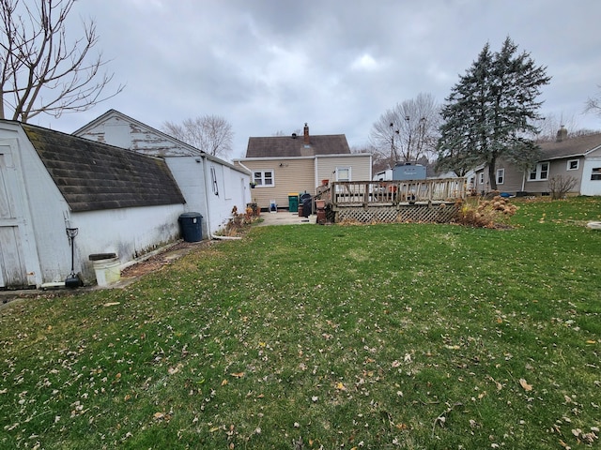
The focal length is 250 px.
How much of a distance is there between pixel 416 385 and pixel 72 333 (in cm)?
400

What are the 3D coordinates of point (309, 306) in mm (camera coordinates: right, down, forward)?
(133, 1211, 3717)

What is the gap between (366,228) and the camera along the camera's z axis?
925 cm

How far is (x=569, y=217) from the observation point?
9844 mm

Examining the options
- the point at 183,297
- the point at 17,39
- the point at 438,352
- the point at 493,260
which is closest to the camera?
the point at 438,352

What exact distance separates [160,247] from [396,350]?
22.7ft

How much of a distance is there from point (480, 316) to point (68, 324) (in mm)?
5464

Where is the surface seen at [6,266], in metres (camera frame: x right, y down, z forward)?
(-5.26, 0.75, 4.45)

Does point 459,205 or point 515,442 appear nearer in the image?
point 515,442

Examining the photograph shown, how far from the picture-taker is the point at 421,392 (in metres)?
2.12

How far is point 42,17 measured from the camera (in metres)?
7.23

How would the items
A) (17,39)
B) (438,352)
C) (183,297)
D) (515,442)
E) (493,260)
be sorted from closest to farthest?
(515,442) < (438,352) < (183,297) < (493,260) < (17,39)

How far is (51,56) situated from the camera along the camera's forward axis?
26.1 feet

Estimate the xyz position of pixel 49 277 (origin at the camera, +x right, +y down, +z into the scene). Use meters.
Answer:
(-4.60, 0.97, 4.57)

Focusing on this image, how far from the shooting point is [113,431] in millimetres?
1833

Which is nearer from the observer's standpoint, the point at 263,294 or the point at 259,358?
the point at 259,358

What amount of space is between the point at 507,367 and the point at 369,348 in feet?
4.12

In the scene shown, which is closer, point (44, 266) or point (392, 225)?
point (44, 266)

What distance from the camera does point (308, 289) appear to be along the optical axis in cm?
427

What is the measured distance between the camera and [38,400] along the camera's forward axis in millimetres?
2119

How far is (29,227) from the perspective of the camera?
4.40 metres

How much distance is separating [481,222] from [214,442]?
10.1 meters

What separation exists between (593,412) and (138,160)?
948cm
